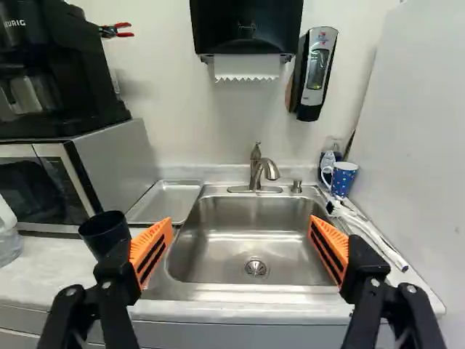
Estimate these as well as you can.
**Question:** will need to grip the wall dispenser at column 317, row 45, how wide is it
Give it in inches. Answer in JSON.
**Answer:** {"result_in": 5.0}

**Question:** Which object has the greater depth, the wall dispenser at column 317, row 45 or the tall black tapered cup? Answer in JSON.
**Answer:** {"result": "wall dispenser"}

